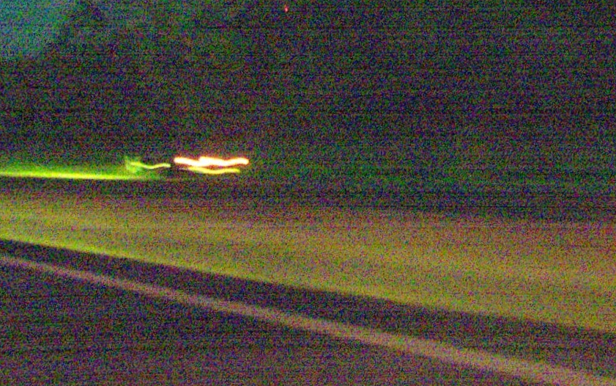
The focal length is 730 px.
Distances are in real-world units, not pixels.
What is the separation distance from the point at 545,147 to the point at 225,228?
24.7m

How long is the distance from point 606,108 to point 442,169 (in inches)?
297

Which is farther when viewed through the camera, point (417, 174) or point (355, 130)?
point (355, 130)

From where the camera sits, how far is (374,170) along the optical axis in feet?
119

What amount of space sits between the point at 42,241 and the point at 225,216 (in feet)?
14.6

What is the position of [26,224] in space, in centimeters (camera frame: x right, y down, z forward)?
(-475, 49, 1281)

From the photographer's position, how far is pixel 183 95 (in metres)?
48.5

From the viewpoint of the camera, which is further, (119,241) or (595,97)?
(595,97)

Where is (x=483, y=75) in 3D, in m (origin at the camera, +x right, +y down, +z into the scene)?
(8.46, -5.50, 34.50)

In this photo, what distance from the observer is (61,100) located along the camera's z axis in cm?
6150

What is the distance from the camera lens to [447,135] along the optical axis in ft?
115

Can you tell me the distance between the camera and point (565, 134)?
31.1 meters

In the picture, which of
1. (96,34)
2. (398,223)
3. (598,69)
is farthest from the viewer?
(96,34)

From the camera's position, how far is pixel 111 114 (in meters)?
55.7

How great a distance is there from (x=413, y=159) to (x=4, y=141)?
46.5 m

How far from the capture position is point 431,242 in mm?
6940

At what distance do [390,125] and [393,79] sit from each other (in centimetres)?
567

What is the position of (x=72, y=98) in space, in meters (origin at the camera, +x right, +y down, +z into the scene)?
(-19.74, -7.78, 62.52)

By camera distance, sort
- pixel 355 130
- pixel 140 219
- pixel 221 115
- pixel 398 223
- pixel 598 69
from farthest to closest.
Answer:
pixel 221 115, pixel 355 130, pixel 598 69, pixel 140 219, pixel 398 223

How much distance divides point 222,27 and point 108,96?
1149 centimetres

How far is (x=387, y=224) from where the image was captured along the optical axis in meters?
7.29

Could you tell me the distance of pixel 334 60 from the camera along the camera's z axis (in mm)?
47421

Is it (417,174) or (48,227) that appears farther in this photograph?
(417,174)
